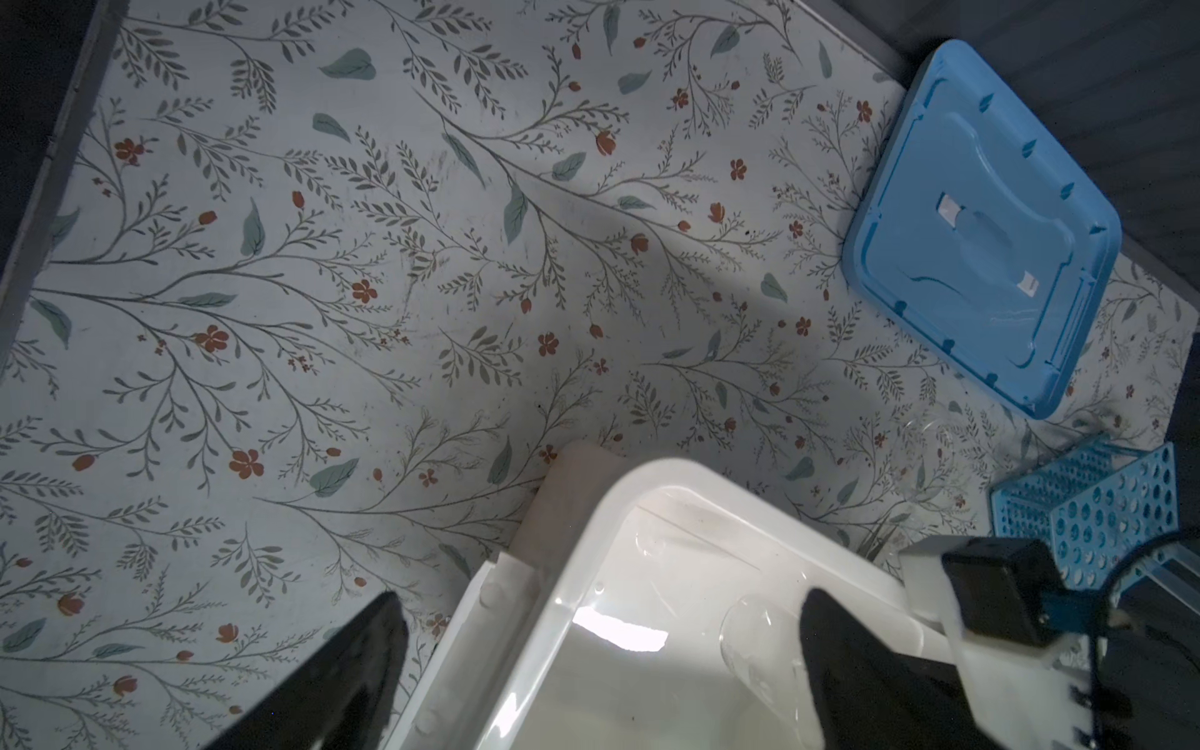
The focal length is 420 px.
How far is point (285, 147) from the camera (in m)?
0.27
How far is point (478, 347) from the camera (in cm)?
30.6
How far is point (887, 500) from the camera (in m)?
0.43
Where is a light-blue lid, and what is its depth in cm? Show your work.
Position in the image: (985, 230)
Edge pixels: (914, 334), (1059, 144)
Size in pixels = √((1059 - 914)² + (334 - 144)²) = 239 px
Real size ≈ 25.7 cm
Distance = focal length × real size / size in pixels = 420 × 25.7 / 239 = 45.2 cm
